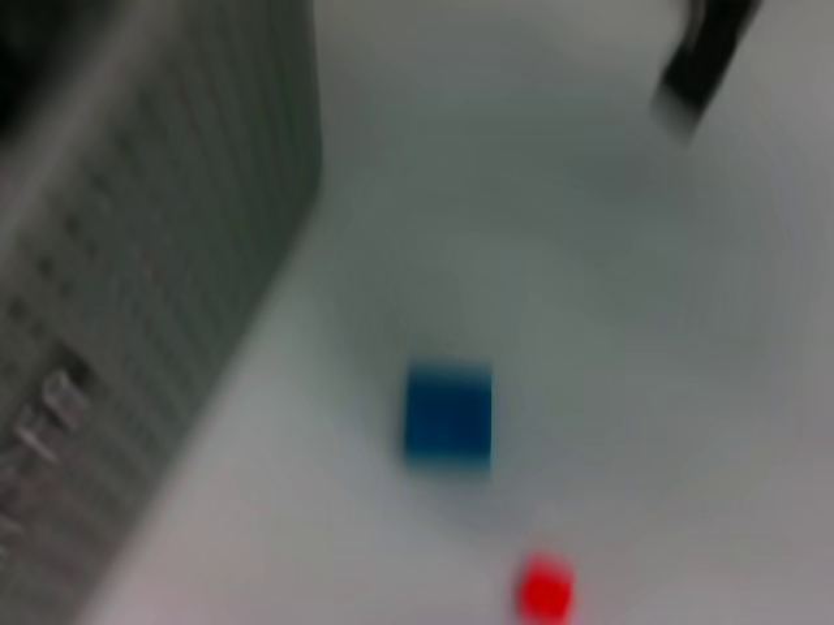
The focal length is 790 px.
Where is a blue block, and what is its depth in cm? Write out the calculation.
Pixel: (447, 414)
Edges: (446, 464), (452, 365)
Size in pixels = √((452 − 446)² + (464 − 365)²) = 99 px
True size ≈ 4.1 cm
Distance = focal length × true size / size in pixels = 790 × 4.1 / 99 = 32.7 cm
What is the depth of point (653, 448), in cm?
31.1
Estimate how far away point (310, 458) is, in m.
0.304
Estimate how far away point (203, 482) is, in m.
0.299
